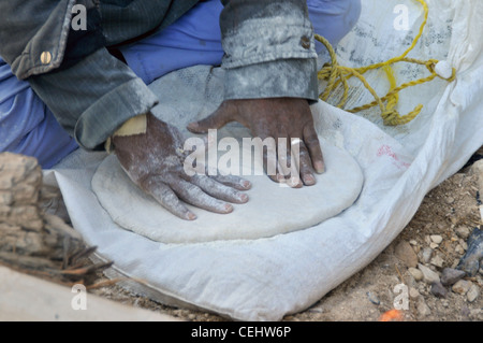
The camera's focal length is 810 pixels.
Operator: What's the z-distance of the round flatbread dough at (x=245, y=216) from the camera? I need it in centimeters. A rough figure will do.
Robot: ~113 cm
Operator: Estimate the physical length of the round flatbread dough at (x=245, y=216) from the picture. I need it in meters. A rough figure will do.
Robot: ~0.36 m
